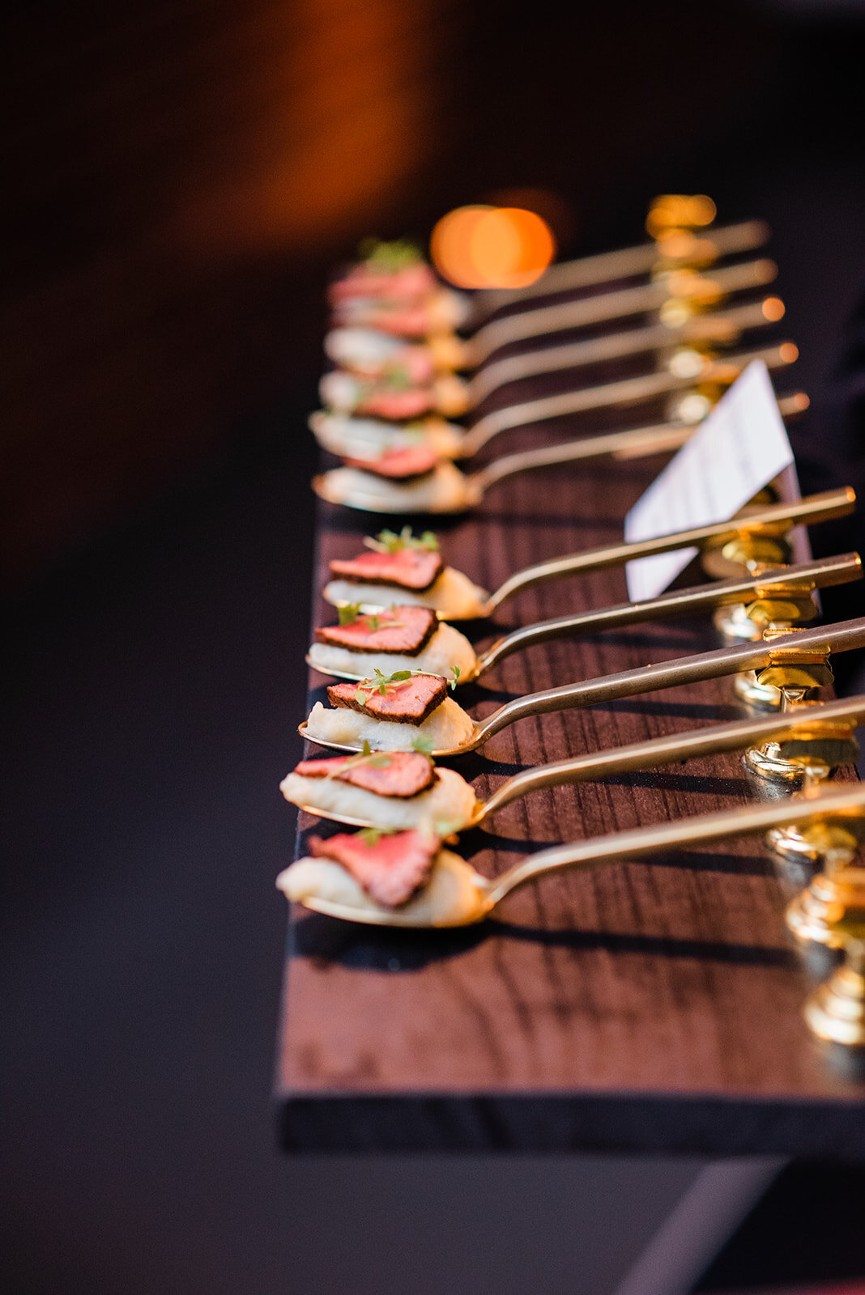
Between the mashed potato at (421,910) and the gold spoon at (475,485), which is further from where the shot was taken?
the gold spoon
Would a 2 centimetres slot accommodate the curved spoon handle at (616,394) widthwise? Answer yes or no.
yes
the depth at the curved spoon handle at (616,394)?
56.4 centimetres
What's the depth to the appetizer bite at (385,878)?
36.6 centimetres
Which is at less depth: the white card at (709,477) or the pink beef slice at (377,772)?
the pink beef slice
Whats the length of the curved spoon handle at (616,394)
12.3 centimetres
